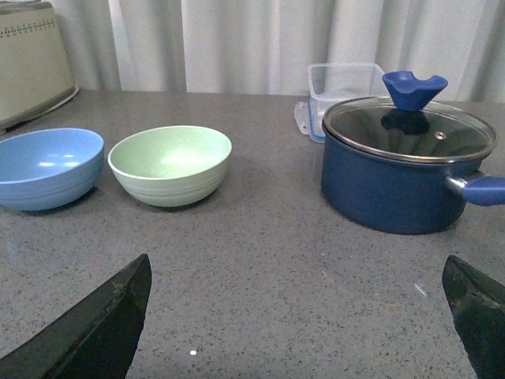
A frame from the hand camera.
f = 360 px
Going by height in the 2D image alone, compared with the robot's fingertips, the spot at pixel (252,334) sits lower.
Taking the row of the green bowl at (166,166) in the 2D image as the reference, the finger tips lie below it.
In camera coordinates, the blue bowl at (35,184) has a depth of 0.339 metres.
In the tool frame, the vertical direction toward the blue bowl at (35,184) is down.
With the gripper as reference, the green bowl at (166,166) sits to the left.
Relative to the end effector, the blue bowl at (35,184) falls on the left.
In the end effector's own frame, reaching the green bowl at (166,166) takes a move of 0.129 metres left, 0.136 metres down and 0.325 metres forward.
